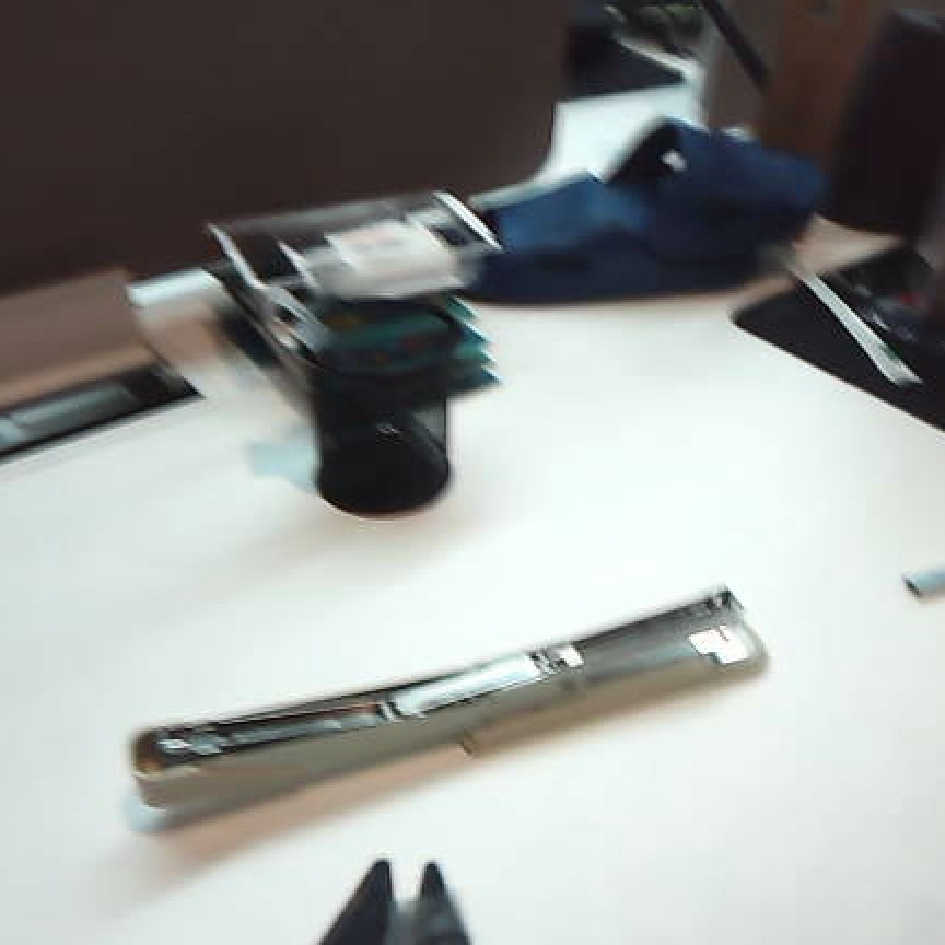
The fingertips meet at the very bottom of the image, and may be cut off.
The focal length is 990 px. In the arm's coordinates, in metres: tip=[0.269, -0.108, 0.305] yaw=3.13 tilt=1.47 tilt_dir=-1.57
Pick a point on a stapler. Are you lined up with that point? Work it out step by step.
Stapler: at (440, 703)
Going straight down, the gripper lands: below the picture
Gap right in the picture ≈ -0.028 m
Gap up in the picture ≈ 0.245 m
Picture right, in the arm's axes = (cos(yaw), sin(yaw)) = (cos(3.13), sin(3.13)) = (-1.000, 0.012)
Picture up, in the arm's axes = (-sin(yaw), cos(yaw)) = (-0.012, -1.000)
Move = gap right * picture right + gap up * picture up = -0.028 * (-1.000, 0.012) + 0.245 * (-0.012, -1.000) = (0.025, -0.245) m
New position = tip + move = (0.269, -0.108) + (0.025, -0.245) = (0.294, -0.353) m
Length of the move = sqrt(0.025^2 + (-0.245)^2) = 0.246 m
Lined up (within 0.02 m)? 0.246 >= 0.02, so no
